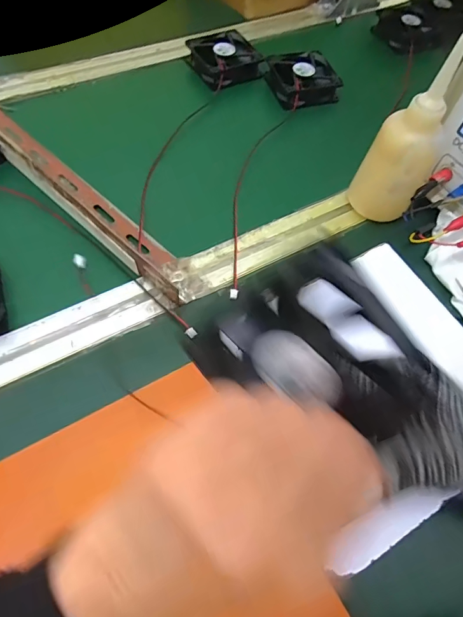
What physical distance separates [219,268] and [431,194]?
0.243 meters

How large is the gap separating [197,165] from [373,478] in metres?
0.518

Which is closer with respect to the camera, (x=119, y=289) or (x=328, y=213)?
(x=119, y=289)

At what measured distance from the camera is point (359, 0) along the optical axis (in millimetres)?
601

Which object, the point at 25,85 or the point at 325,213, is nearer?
the point at 325,213

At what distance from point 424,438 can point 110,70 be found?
1.816ft

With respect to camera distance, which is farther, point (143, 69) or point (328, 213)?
point (143, 69)

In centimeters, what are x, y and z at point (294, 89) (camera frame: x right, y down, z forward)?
(7.9, -27.3, 48.5)

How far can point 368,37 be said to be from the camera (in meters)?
0.598

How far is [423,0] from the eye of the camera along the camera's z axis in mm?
615

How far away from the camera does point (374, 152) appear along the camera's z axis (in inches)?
14.68

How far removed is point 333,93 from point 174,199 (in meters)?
0.254

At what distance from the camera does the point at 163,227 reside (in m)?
0.563

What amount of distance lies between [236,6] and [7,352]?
1.941 feet

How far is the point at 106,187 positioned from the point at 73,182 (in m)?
0.153

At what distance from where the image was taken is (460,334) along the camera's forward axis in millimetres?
342

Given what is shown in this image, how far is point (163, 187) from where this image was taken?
0.558 m

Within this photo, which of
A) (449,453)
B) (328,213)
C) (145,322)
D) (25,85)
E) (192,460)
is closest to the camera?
(192,460)

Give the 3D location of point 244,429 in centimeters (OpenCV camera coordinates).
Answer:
(0.5, 4.2, 13.6)

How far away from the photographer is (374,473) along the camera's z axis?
5.45 inches

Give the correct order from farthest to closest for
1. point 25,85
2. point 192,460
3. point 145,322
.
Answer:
point 25,85 → point 145,322 → point 192,460

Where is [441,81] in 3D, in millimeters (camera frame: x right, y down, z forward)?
(167, -181, 310)

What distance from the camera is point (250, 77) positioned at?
1.725ft
